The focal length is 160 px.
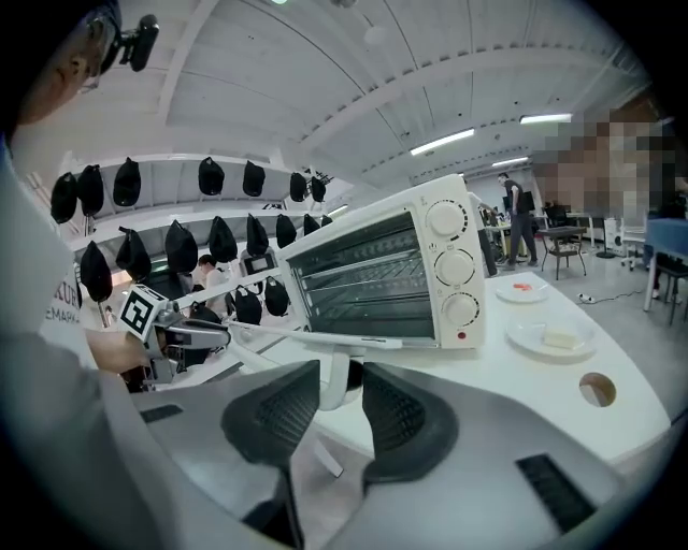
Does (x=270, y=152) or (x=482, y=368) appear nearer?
(x=482, y=368)

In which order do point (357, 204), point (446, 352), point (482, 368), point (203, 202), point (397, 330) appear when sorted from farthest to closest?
point (357, 204)
point (203, 202)
point (397, 330)
point (446, 352)
point (482, 368)

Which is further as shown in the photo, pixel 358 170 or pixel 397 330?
pixel 358 170

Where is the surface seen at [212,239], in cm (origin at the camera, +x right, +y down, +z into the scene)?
(-70.4, -22.1, 71.1)

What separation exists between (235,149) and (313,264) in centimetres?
222.4

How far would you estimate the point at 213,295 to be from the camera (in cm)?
70.7

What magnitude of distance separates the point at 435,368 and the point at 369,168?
437.1 cm

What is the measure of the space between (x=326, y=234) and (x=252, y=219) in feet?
2.837

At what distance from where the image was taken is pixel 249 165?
87.7cm

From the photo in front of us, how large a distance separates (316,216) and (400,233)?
1.327m

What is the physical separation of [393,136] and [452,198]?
3433 millimetres

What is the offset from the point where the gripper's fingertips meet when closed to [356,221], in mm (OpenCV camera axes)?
(27, -148, 148)

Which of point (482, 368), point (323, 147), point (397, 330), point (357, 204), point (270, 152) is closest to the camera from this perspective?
point (482, 368)

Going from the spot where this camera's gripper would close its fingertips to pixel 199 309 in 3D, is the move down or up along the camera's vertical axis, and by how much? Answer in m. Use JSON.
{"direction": "down", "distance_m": 0.086}

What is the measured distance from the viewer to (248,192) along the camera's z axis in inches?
36.40

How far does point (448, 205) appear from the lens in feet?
0.549

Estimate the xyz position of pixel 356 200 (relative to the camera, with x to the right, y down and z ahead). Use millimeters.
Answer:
(380, -2529, 4793)

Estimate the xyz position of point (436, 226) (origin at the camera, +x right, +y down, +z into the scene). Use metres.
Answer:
(0.118, -0.069, 0.184)

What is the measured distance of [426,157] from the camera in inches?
124.38

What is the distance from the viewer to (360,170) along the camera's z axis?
3.491 m

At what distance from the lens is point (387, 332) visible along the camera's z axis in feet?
1.066

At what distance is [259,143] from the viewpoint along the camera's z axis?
1522mm

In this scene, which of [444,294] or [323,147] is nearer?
[444,294]

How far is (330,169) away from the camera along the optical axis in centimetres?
270.1

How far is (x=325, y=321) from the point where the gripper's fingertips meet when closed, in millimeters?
364

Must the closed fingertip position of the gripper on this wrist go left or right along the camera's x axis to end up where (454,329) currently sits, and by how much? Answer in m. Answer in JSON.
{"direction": "right", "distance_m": 0.171}

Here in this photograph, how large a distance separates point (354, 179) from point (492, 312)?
3.862 m
